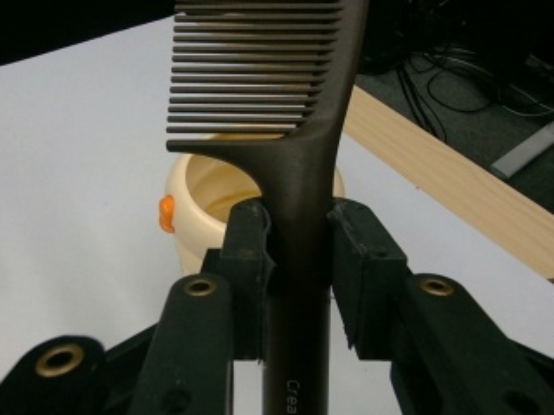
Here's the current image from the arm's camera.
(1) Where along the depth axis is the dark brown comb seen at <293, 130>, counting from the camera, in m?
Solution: approximately 0.094 m
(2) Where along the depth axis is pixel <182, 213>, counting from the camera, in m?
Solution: approximately 0.192 m
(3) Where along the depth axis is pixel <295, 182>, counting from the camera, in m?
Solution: approximately 0.093 m
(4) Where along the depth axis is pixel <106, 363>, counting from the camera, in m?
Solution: approximately 0.061 m
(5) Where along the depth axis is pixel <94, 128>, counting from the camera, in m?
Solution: approximately 0.363 m
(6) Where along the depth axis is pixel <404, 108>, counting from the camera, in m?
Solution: approximately 1.461 m
